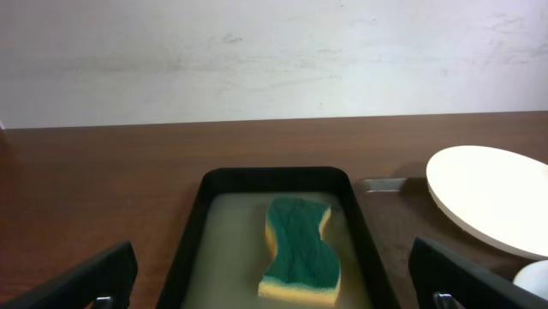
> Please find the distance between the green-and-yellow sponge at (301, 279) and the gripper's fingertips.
16.5 cm, roughly.
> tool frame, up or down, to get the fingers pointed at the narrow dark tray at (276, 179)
It's down.
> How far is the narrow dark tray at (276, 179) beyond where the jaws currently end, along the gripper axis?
Approximately 25.7 cm.
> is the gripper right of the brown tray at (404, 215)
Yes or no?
No.
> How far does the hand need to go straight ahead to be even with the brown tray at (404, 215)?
Close to 21.1 cm.
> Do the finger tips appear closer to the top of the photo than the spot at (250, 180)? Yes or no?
No.
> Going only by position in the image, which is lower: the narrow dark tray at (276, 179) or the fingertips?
In the image, the fingertips appear lower than the narrow dark tray at (276, 179).
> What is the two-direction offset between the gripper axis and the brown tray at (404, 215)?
Move the gripper 16.5 cm to the right and 15.1 cm down.
